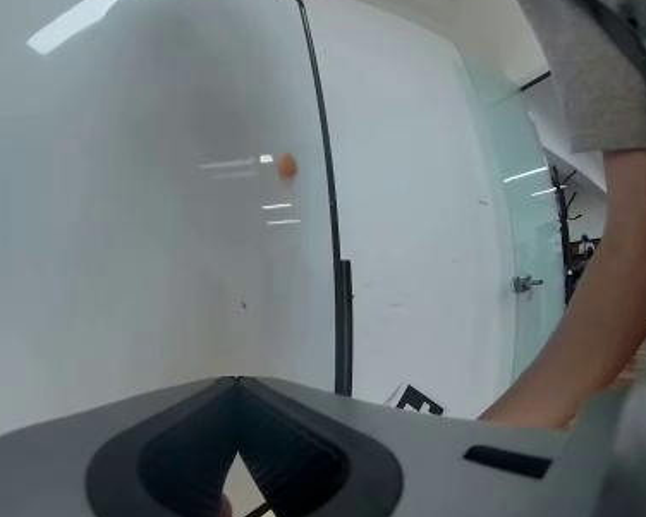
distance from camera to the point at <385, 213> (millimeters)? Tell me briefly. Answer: The range from the camera to the point at <385, 213> is 1010mm.
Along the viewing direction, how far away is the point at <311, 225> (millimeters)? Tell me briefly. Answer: The point at <311, 225> has a depth from the camera of 375mm.
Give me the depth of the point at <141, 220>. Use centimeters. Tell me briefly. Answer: The distance from the camera to the point at <141, 220> is 16.7cm.
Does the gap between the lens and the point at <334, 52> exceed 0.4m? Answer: yes
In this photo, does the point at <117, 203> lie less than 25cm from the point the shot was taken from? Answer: yes
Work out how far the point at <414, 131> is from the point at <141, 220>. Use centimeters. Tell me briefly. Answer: Straight-line distance, the point at <414, 131> to the point at <141, 220>: 124.8cm.
